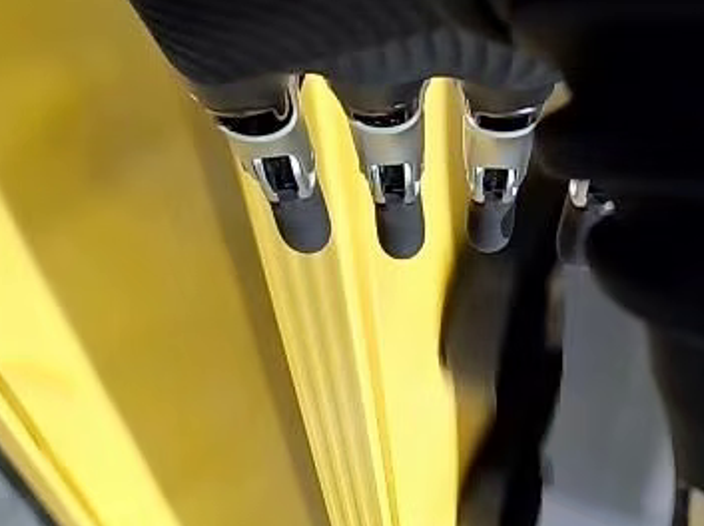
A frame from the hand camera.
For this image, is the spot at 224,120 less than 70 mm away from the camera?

no

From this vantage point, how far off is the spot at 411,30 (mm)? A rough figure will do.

82

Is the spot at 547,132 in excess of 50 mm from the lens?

yes

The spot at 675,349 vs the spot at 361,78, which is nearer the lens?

spot at 675,349

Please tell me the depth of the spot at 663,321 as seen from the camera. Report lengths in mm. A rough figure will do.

60

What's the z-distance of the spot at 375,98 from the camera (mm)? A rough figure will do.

126

